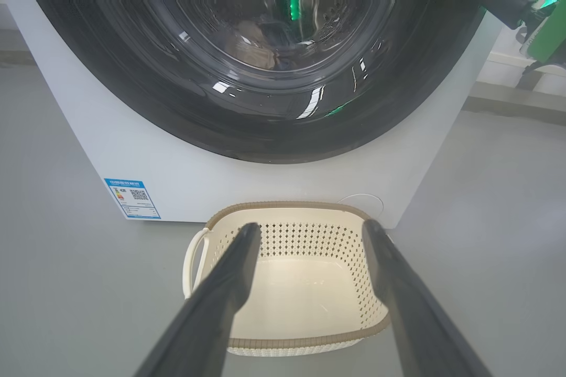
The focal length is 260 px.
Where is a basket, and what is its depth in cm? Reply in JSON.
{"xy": [312, 309], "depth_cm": 44.4}
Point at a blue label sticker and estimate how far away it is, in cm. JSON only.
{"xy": [128, 190], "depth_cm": 44.7}
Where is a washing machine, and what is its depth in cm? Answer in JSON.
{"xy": [238, 101], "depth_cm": 33.2}
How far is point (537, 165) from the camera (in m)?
0.92
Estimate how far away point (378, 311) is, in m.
0.37
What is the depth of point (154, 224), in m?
0.53
